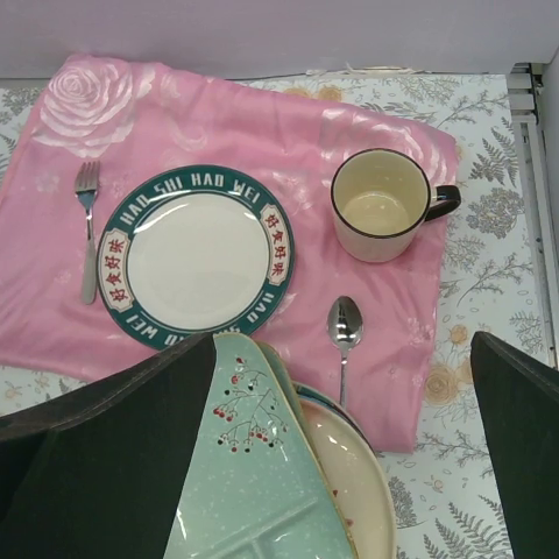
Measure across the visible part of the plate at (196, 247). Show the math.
True size ≈ 19.7 cm
Opposite edges: (98, 271), (292, 237)
Size in the image = √((292 − 98)² + (271 − 237)²) = 197 px
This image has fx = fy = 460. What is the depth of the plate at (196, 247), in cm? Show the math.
Distance = focal length × true size / size in the image = 460 × 19.7 / 197 = 46.0 cm
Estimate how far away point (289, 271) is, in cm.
45.6
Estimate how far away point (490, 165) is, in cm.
51.4
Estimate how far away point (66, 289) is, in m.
0.47
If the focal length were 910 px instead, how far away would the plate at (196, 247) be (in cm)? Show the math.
Distance = focal length × true size / size in the image = 910 × 19.7 / 197 = 91.0 cm
